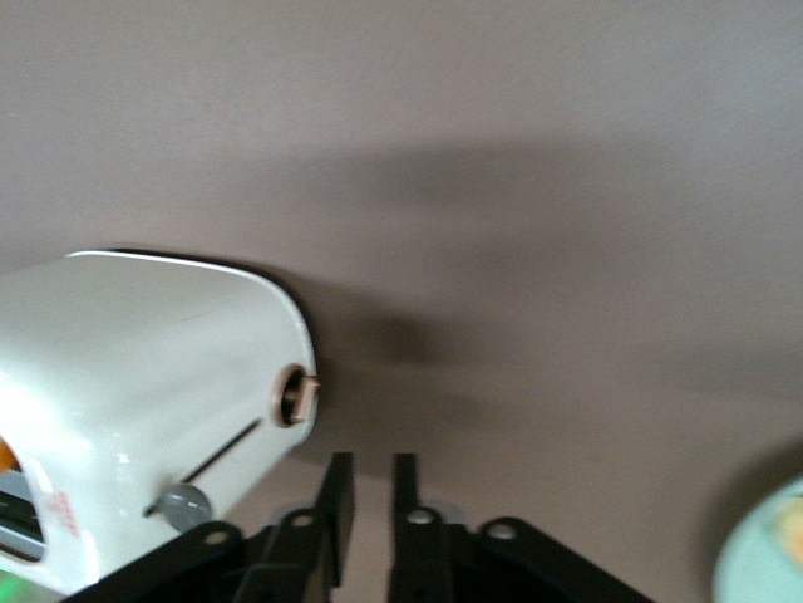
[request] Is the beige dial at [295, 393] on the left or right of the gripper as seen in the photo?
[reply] left
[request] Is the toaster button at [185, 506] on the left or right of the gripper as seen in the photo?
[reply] left
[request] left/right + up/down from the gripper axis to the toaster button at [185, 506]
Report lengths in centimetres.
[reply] 8.3 centimetres left; 3.7 centimetres down
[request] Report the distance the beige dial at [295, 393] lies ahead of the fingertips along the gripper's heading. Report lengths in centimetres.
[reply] roughly 13.4 centimetres
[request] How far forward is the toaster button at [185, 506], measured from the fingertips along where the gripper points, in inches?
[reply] roughly 1.5 inches
